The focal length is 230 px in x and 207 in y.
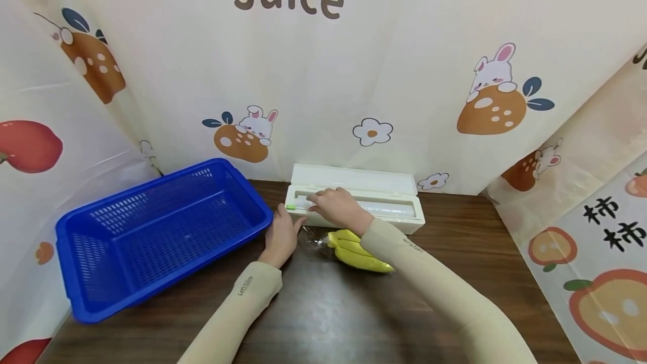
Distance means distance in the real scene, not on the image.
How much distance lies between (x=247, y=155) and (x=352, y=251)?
0.364 metres

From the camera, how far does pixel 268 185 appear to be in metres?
0.836

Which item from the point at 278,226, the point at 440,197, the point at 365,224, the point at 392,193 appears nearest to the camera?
the point at 365,224

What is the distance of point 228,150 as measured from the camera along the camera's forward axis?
0.586 metres

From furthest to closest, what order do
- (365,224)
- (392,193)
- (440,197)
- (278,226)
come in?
(440,197)
(392,193)
(278,226)
(365,224)

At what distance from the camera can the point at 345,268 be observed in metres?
0.545

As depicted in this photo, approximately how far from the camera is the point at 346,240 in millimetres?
538

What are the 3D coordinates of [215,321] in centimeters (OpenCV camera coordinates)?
(-16.4, 23.4, 35.7)

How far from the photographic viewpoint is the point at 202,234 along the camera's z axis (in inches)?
22.29

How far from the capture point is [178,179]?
0.567 metres

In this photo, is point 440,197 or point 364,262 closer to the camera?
point 364,262

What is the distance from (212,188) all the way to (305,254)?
317 millimetres

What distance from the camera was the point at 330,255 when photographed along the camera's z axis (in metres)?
0.561

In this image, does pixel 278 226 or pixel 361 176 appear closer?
pixel 278 226

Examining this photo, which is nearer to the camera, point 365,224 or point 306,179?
point 365,224

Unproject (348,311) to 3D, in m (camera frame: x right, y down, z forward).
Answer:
(0.053, 0.295, 0.485)

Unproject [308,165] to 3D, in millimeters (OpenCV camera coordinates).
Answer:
(-41, -51, 637)

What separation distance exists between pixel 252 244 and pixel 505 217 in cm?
71.0

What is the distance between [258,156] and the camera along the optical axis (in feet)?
1.934

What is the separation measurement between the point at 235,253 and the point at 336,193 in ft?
0.890

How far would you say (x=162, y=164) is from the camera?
668mm

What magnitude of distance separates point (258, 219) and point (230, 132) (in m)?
0.231

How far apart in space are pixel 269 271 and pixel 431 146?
47.8 centimetres
